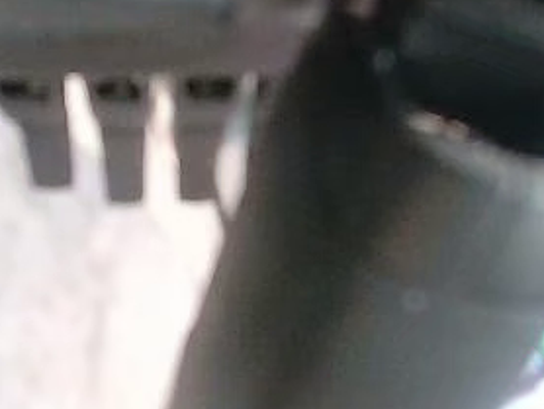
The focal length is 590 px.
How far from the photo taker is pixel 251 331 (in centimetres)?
5.7

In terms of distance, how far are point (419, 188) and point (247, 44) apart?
42mm

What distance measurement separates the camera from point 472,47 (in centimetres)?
5.1

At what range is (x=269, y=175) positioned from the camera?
0.057 metres

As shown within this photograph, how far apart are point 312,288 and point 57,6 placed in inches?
1.36

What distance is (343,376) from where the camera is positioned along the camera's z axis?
54 mm

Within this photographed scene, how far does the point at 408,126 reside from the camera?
1.80 inches

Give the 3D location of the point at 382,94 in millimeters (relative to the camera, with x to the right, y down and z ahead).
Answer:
(8, -8, 47)

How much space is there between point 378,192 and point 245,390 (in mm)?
25

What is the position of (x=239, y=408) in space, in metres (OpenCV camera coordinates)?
(-0.003, 0.021, 0.059)

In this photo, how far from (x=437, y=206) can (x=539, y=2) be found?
0.061 ft

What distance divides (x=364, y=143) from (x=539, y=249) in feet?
0.050

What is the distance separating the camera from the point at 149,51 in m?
0.083

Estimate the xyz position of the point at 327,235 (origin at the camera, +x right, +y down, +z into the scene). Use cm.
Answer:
(0.4, 0.3, 5.1)

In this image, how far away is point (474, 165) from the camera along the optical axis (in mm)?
45

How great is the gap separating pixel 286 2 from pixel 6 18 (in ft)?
0.088

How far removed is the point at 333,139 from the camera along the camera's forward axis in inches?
1.97

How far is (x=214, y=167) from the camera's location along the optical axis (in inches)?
6.31
